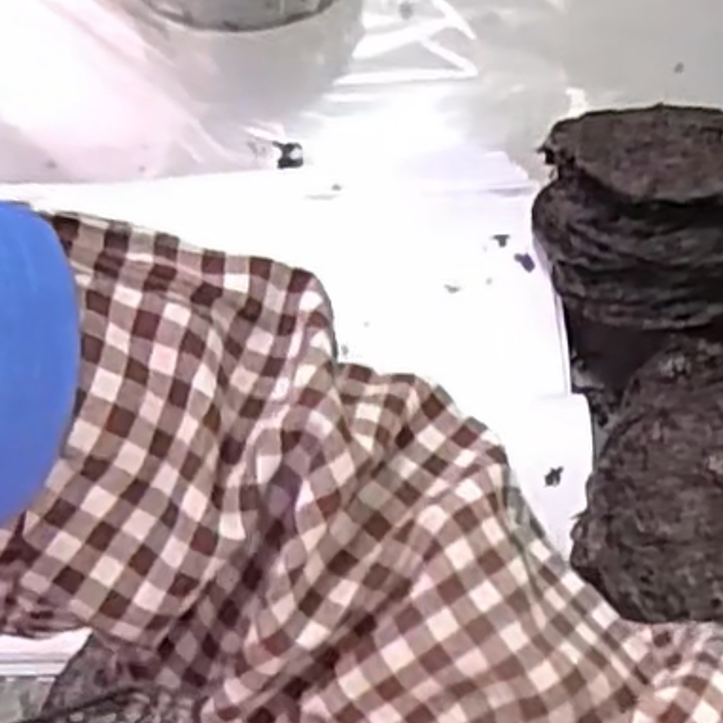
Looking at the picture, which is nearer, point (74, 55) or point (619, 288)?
point (619, 288)

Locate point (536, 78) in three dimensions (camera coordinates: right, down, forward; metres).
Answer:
(0.142, -0.223, 0.970)

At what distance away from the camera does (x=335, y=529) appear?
0.284 metres

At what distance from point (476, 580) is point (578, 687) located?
0.036m

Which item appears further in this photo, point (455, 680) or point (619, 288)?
point (619, 288)

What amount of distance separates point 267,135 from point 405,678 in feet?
2.402

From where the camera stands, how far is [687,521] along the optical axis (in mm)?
553

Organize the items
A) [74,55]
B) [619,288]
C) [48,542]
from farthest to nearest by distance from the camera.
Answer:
[74,55]
[619,288]
[48,542]

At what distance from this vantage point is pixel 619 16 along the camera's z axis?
1028 mm

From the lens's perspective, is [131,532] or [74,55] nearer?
[131,532]

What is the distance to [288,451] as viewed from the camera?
0.276m

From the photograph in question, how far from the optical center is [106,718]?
0.634 metres

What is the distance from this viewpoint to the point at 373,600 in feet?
0.913

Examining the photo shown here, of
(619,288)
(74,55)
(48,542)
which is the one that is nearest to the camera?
(48,542)

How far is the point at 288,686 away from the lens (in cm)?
28.9

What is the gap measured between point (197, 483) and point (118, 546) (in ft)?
0.079

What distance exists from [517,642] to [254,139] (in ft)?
2.436

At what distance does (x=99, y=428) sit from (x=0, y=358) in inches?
1.21

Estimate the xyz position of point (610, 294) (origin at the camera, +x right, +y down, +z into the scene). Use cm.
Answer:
(15.8, -4.1, 74.7)

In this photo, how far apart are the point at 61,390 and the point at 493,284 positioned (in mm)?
613

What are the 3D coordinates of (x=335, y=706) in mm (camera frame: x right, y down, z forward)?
(-6, 82, 272)

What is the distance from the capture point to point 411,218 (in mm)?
907

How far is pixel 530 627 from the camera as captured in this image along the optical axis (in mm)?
274
